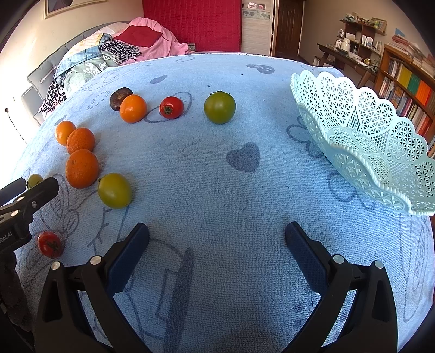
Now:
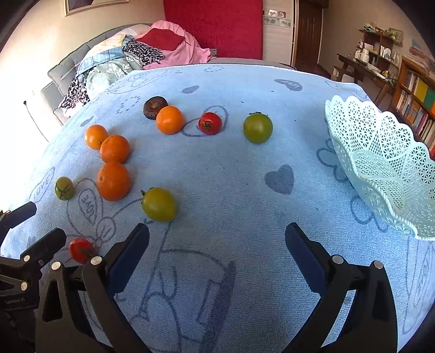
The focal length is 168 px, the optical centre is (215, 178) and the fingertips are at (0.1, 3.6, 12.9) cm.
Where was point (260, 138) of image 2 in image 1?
[222, 118]
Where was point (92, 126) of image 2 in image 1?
[61, 122]
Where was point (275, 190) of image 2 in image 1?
[237, 169]
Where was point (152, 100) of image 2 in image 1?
[119, 92]
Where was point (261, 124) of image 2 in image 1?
[221, 102]
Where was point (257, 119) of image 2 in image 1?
[217, 97]
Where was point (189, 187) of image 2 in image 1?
[147, 172]
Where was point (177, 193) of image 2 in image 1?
[135, 179]
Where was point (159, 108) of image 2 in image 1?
[124, 98]
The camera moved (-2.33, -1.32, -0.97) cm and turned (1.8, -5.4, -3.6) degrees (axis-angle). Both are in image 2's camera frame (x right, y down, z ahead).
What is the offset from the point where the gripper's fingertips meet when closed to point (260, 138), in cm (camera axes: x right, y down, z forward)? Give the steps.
In image 1: (222, 118)
Lens distortion: too large to triangulate
Depth: about 17.6 cm
Right of the camera: about 5.0 cm
Down from the camera: about -4.3 cm
Offset = (right, down, depth) - fingertips = (5.0, -4.3, 17.6) - (0.1, 3.6, 12.9) = (4.9, -7.9, 4.7) cm
If I closed now, would that point be between the fingertips? no
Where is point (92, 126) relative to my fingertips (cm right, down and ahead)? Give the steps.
In image 1: (61, 122)
Lens distortion: too large to triangulate
Depth: about 19.0 cm
Right of the camera: about -18.3 cm
Down from the camera: about -7.7 cm
Offset = (right, down, depth) - fingertips = (-18.3, -7.7, 19.0) - (0.1, 3.6, 12.9) = (-18.4, -11.3, 6.1) cm
If I closed now, would that point be between the fingertips? no
